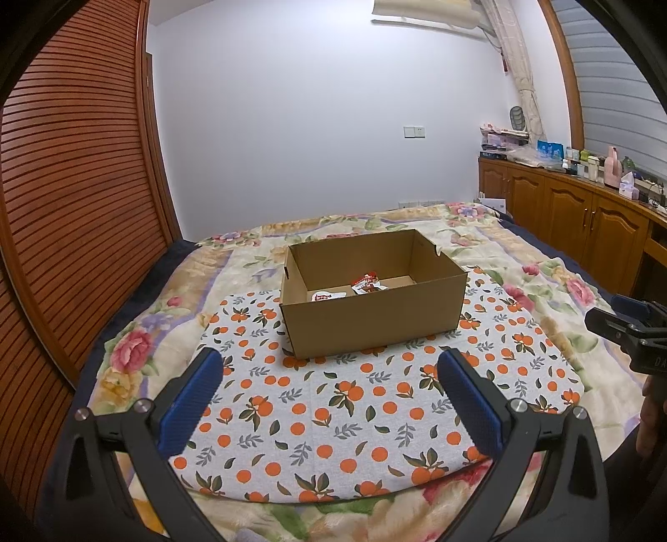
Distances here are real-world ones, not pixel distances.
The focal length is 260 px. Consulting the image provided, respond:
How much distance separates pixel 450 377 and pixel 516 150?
200.1 cm

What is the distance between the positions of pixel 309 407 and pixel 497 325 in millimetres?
391

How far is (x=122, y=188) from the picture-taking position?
0.62 meters

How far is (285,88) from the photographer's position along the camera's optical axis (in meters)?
1.48

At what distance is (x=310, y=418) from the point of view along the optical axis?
328 mm

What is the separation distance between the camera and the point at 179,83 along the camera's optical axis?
1.31 m

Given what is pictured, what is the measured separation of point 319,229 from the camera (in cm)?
111.3

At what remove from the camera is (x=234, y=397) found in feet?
1.21

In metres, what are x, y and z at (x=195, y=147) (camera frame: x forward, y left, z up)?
(1.601, 1.056, 1.006)

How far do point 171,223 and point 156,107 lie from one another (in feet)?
4.66

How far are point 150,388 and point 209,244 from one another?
79.9 centimetres

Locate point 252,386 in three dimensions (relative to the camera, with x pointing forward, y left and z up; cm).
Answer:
(38.9, 13.2, -18.3)

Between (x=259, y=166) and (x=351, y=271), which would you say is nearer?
(x=351, y=271)

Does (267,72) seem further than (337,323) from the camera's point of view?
Yes

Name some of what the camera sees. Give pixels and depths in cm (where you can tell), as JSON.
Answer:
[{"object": "open brown cardboard box", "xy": [375, 321], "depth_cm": 40.6}, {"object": "orange-print cloth", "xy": [334, 413], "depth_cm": 33.3}, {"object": "slatted wooden wardrobe", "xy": [71, 209]}]

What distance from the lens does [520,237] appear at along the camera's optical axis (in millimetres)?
849

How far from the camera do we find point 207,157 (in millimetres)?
1657

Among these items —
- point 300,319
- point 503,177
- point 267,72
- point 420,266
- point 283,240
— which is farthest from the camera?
point 503,177
